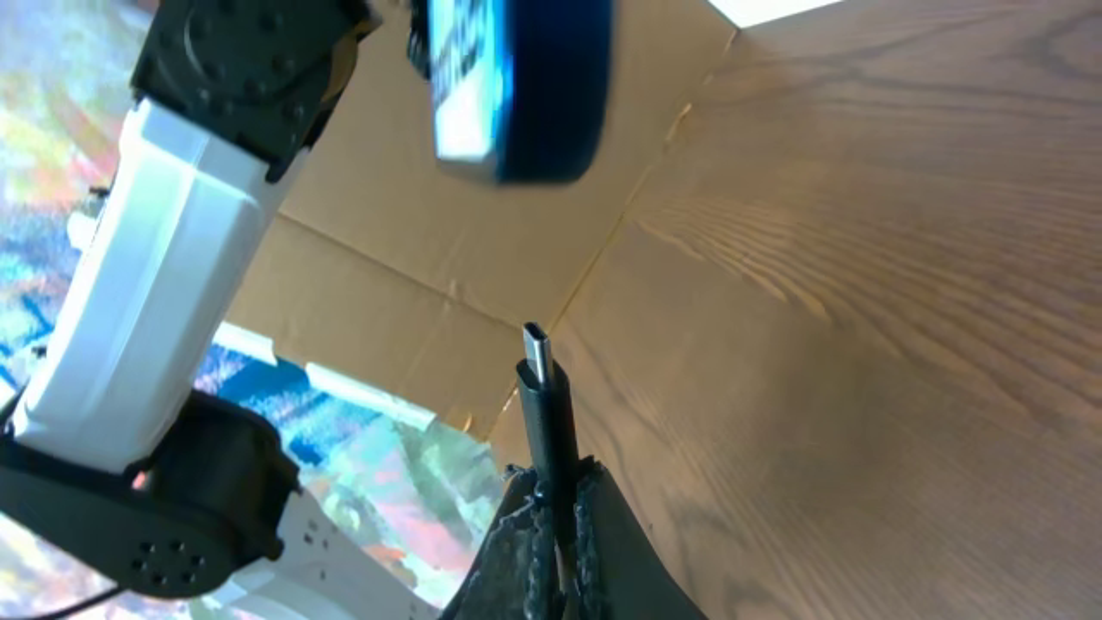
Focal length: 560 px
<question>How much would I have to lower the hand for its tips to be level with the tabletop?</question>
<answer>The tips are 31.0 centimeters up.</answer>
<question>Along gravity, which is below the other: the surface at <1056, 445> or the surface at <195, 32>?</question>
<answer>It's the surface at <1056, 445>.</answer>
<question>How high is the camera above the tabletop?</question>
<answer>It's 35.7 centimeters up.</answer>
